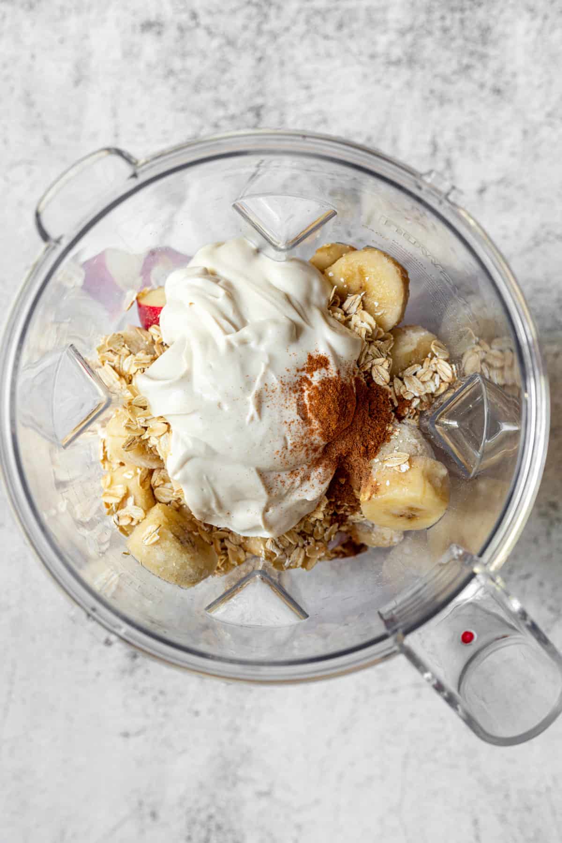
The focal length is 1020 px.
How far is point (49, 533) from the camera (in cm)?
34.6
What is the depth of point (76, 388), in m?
0.34
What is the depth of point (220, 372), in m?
0.31
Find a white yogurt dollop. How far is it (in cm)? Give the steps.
Position in the image: (243, 385)
Edges: (243, 239), (243, 534)
Size in pixels = 534 - 239 = 295 px
Real size ≈ 9.3 cm
Distance from the camera = focal length · real size / size in pixels = 1020 · 9.3 / 295 = 32.2 cm
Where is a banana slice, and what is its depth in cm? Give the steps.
Position in the image: (172, 548)
Edges: (141, 523), (208, 576)
Size in pixels = √((208 - 141)² + (576 - 523)²) = 85 px
Real size ≈ 2.8 cm
Distance from the camera = focal length · real size / size in pixels = 1020 · 2.8 / 85 = 33.6 cm
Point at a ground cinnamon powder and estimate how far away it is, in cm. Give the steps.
Position in the image: (343, 425)
Edges: (323, 356), (357, 507)
Size in pixels = √((357 - 323)² + (507 - 356)²) = 155 px
Real size ≈ 5.0 cm
Distance from the camera = focal length · real size / size in pixels = 1020 · 5.0 / 155 = 32.9 cm
